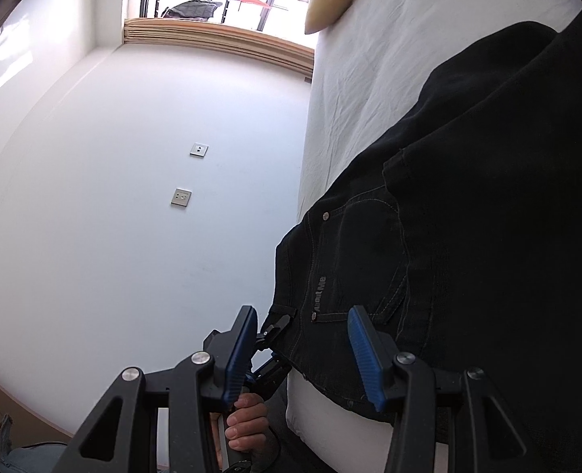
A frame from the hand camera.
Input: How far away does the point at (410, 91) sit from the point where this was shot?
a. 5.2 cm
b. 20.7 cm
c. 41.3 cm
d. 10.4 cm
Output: b. 20.7 cm
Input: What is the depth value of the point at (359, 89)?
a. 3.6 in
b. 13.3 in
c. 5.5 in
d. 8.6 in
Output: b. 13.3 in
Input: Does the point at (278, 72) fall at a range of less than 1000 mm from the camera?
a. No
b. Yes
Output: a. No
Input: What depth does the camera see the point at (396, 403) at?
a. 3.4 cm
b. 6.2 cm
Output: b. 6.2 cm
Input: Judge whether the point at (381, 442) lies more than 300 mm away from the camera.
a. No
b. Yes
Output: a. No
